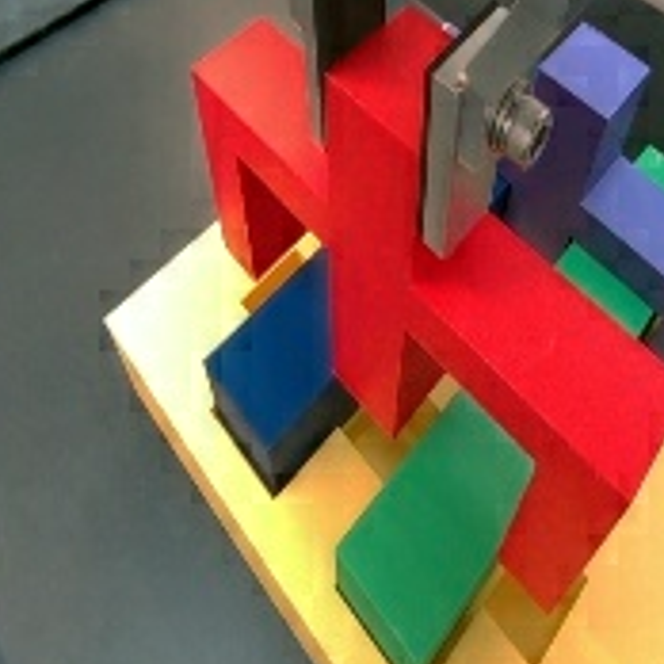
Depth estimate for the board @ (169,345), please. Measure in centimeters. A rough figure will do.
Approximately 26 cm
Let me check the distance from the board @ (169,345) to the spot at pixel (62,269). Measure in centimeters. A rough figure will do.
Approximately 12 cm
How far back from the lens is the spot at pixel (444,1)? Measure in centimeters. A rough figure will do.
Approximately 42 cm
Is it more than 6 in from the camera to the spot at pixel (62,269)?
Yes
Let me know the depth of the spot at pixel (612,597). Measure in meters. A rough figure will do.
Approximately 0.21 m
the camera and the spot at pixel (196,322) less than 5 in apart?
No
